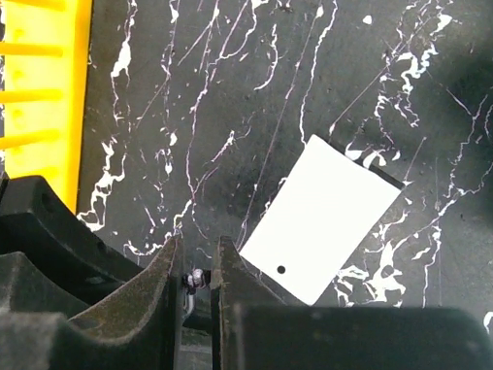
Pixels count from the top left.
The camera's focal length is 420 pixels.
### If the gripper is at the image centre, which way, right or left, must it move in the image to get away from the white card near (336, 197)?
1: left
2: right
1

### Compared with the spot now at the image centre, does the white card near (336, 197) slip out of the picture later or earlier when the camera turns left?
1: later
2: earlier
2

